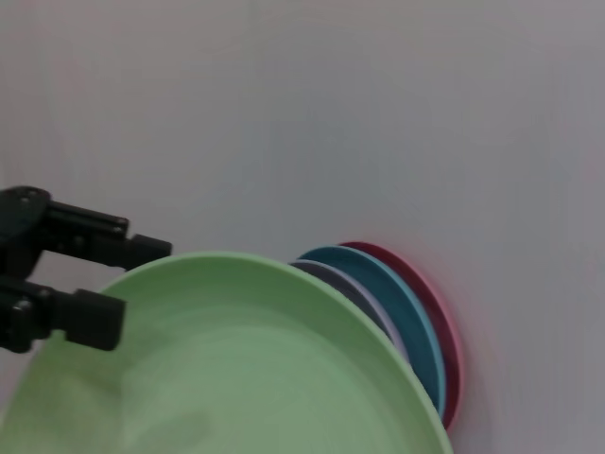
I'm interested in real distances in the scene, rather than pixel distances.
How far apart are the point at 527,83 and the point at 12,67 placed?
0.637 metres

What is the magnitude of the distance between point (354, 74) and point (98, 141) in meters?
0.348

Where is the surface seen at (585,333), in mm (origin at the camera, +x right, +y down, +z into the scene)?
(191, 73, 400)

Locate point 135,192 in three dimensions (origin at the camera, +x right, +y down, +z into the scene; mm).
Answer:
(-198, -41, 658)

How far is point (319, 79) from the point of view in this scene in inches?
19.40

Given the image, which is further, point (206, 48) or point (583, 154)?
point (206, 48)

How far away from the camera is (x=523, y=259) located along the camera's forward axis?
416mm

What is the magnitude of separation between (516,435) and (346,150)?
26.6 cm

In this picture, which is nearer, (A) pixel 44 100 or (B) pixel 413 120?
(B) pixel 413 120

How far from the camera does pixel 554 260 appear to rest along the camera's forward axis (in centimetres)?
40.2

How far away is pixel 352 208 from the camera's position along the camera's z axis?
0.500 m

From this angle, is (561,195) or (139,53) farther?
(139,53)

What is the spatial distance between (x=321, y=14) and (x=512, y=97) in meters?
0.176

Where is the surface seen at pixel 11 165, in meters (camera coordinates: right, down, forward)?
(-0.405, -0.085, 0.789)

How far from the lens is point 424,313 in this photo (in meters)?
0.446

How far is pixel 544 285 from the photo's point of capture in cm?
41.2

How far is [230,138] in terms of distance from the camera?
0.567m

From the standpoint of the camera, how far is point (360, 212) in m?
0.495

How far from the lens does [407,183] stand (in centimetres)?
46.1

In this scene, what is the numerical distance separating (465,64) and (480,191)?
3.64 inches

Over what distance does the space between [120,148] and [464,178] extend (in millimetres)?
404
